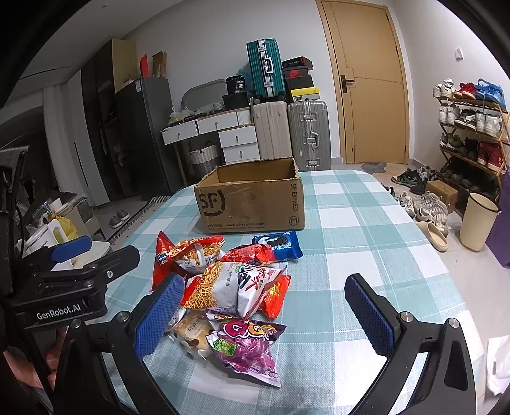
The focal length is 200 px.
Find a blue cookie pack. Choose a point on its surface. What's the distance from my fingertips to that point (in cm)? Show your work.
Where the fingertips would meet: at (266, 275), depth ≈ 12.9 cm
Blue cookie pack: at (284, 244), depth ≈ 29.5 cm
Ahead = object depth - fingertip depth = 29.5 - 12.9 = 16.6 cm
Right of the fingertips ≈ 2.9 cm
Down from the fingertips ≈ -0.1 cm
Total distance = sqrt(ahead^2 + right^2 + down^2) = sqrt(16.6^2 + 2.9^2 + (-0.1)^2) = 16.9 cm
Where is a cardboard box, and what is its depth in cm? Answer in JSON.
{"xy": [248, 196], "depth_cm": 33.6}
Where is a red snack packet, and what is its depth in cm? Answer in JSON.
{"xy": [271, 304], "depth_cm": 21.5}
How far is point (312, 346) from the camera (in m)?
0.174
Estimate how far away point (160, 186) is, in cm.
200.9
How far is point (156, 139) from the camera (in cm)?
171.4
